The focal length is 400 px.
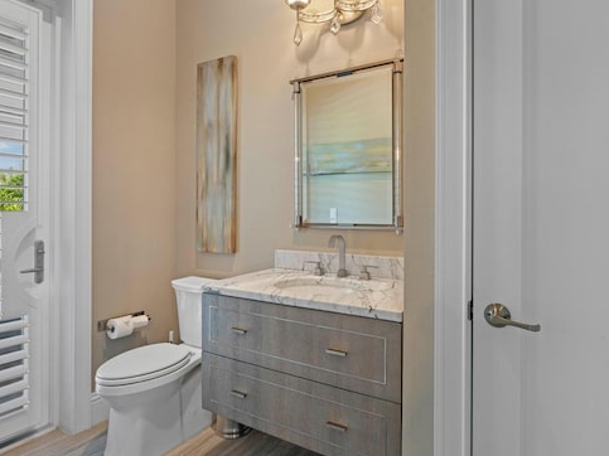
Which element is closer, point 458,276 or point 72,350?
point 458,276

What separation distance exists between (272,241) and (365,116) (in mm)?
866

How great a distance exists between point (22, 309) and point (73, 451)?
2.43 feet

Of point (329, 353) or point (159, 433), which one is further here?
point (159, 433)

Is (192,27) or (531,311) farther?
(192,27)

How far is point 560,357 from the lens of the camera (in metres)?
1.00

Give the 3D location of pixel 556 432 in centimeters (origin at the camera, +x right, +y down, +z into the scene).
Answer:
(63, 51, 103)

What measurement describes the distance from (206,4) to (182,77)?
1.59 feet

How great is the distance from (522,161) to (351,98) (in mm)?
1156

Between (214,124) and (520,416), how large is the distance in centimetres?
217

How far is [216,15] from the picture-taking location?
8.24 ft

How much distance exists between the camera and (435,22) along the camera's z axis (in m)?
1.12

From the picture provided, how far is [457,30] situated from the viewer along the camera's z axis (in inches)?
42.8

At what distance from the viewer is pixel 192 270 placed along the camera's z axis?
269 cm

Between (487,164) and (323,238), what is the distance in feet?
3.84

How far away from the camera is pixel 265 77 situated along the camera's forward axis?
2331 millimetres

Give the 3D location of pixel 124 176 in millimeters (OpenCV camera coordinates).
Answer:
(-1070, -305, 2405)

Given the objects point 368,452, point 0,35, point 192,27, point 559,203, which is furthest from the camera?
point 192,27

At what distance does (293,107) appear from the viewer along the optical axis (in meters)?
2.22

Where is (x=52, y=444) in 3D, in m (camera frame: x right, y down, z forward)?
(-1.25, 1.07, 2.06)

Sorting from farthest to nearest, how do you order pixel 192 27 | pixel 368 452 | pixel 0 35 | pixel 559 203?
pixel 192 27 > pixel 0 35 > pixel 368 452 > pixel 559 203

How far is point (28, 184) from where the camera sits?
2.06 metres

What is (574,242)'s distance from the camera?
0.97 meters
